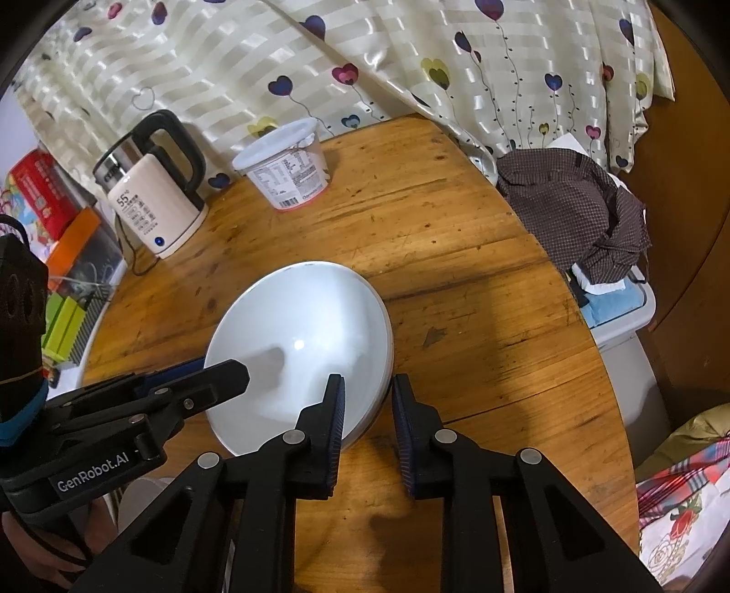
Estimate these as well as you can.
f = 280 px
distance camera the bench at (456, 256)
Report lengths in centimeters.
~21.0 centimeters.
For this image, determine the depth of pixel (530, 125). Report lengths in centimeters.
~48.1 centimeters.
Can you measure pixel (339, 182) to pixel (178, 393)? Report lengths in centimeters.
~31.2 centimeters.
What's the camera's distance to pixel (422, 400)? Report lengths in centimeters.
~15.9 centimeters.
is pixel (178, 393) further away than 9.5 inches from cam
No.
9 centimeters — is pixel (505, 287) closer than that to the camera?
No.
